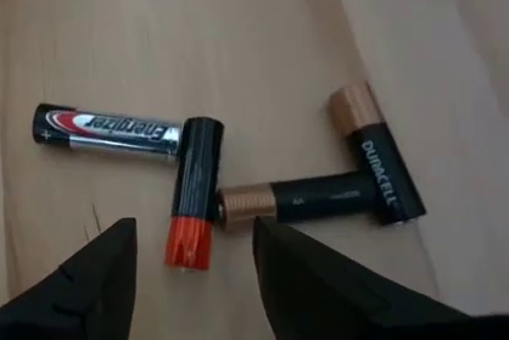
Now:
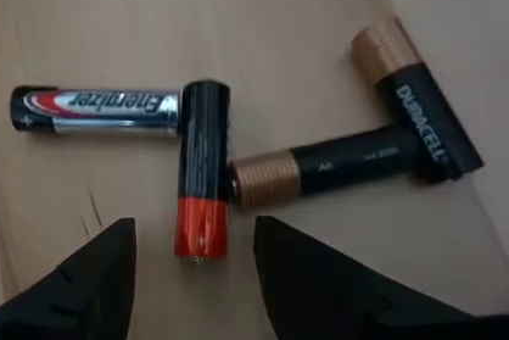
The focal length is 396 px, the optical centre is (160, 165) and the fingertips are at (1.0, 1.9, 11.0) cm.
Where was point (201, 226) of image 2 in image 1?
[190, 242]
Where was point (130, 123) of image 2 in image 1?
[137, 147]
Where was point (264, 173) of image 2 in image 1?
[247, 201]
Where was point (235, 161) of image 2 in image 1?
[223, 188]
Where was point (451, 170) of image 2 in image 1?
[400, 214]
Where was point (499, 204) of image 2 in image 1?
[438, 247]
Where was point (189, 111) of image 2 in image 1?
[188, 142]
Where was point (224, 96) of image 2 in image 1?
[219, 132]
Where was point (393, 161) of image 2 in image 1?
[355, 202]
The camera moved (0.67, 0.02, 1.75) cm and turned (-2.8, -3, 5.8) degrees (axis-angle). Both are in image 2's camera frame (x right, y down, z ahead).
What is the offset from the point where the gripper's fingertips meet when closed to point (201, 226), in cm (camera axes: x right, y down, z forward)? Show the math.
Match in image 1: (190, 242)
Lens distortion: small
Without the rotation = (190, 242) rotated by (2.8, 3, -5.8) degrees = (217, 218)
Shift in x = 217 - 201 = 16 px
Pixels from centre = 217 - 160 = 57 px
Depth = (focal length × move right - pixels from centre × move ahead) / shift = (396 × 0.67 - 57 × 1.75) / 16 = (265.32 - 99.75) / 16 = 165.57 / 16 = 10.3 cm
Right of the camera = (x - centre x) × depth / focal length = (201 - 160) × 10.3 / 396 = 1.1 cm
Down from the camera = (y - centre y) × depth / focal length = (226 - 165) × 10.3 / 396 = 1.6 cm
From the fingertips = (right, down, depth) - fingertips = (1.1, 1.6, 10.3) - (1.0, 1.9, 11.0) = (0.1, -0.3, -0.7) cm
Would the fingertips close on that exact spot? yes
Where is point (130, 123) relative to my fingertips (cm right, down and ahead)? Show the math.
Match in image 1: (137, 147)
Lens distortion: small
Without the rotation = (137, 147) rotated by (2.8, 3, -5.8) degrees = (155, 129)
Shift in x = 155 - 130 = 25 px
Pixels from centre = 155 - 160 = -5 px
Depth = (focal length × move right - pixels from centre × move ahead) / shift = (396 × 0.67 - (-5) × 1.75) / 25 = (265.32 - (-8.75)) / 25 = 274.07 / 25 = 11.0 cm
Right of the camera = (x - centre x) × depth / focal length = (130 - 160) × 11.0 / 396 = -0.8 cm
Down from the camera = (y - centre y) × depth / focal length = (123 - 165) × 11.0 / 396 = -1.2 cm
From the fingertips = (right, down, depth) - fingertips = (-0.8, -1.2, 11.0) - (1.0, 1.9, 11.0) = (-1.8, -3.1, 0.0) cm
Would the fingertips close on that exact spot? no
